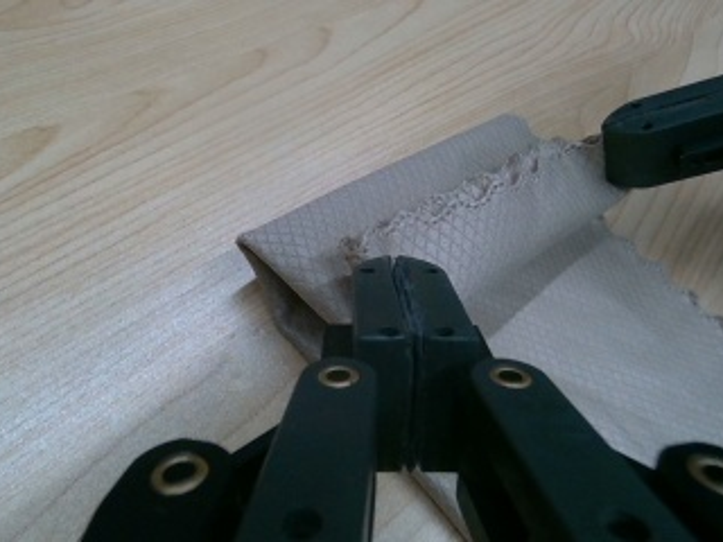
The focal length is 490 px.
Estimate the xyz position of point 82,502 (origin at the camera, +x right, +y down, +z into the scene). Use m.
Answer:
(-0.061, 0.051, 0.104)

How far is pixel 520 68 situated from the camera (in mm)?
229

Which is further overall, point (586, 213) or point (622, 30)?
point (622, 30)

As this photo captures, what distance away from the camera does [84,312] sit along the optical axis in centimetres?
12.4

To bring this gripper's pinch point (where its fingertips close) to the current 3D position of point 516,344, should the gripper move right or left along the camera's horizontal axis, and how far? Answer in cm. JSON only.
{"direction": "right", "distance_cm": 4.0}

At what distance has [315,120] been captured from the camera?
0.179m

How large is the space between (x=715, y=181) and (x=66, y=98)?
26.3cm

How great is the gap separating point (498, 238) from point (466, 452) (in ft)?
0.223

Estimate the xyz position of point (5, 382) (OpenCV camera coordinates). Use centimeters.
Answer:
(-8.4, 2.6, 11.1)

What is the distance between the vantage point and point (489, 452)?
63 mm

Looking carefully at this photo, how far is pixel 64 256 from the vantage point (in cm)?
13.0

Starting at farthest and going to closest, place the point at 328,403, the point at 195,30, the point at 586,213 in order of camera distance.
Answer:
the point at 195,30
the point at 586,213
the point at 328,403

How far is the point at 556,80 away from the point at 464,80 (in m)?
0.051

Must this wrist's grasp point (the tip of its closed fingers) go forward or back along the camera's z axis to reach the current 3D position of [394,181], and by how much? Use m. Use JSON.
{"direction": "forward", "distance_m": 0.048}

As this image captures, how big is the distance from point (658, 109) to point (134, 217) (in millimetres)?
160

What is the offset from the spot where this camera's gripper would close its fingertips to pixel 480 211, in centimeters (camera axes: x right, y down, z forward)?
(2.4, -2.2, 1.4)

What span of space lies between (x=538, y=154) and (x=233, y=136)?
9.9cm

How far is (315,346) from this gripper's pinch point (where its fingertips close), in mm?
25

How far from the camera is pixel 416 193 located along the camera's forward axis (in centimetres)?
16.1

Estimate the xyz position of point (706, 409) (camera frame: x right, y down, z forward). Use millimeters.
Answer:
(105, 42, 152)

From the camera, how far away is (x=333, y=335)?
0.090m

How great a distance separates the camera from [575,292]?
170 mm

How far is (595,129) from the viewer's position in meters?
0.219

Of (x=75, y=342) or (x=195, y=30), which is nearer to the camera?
(x=75, y=342)

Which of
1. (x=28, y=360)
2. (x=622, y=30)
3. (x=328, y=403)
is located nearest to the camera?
(x=328, y=403)

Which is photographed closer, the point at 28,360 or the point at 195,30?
the point at 28,360

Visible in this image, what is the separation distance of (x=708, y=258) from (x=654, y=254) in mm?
26
